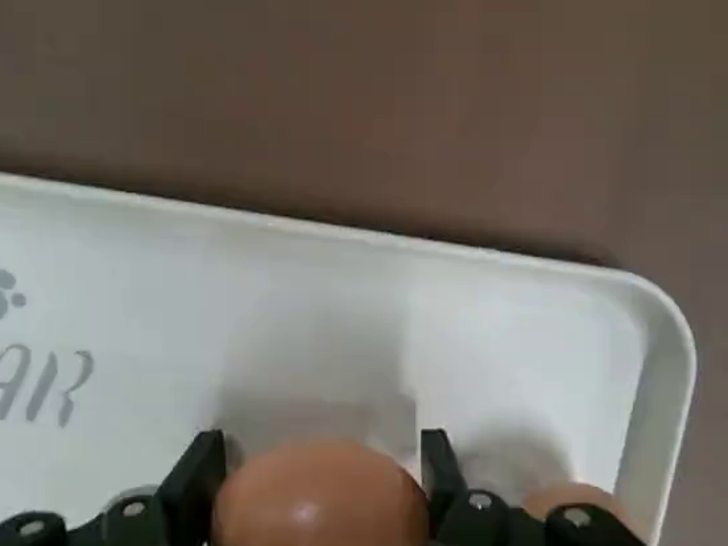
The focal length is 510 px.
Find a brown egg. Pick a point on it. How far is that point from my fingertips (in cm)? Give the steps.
Where the fingertips would meet: pixel (325, 446), depth ≈ 15.6 cm
Brown egg: pixel (317, 517), depth ≈ 11.9 cm
Ahead = object depth - fingertip depth = 11.9 - 15.6 = -3.7 cm
Right of the fingertips ≈ 0.0 cm
Down from the fingertips ≈ 0.4 cm
Distance = √(ahead² + right² + down²) = √((-3.7)² + 0.0² + 0.4²) = 3.7 cm
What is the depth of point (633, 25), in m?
0.16
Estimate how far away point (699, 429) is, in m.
0.17
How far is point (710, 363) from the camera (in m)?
0.17
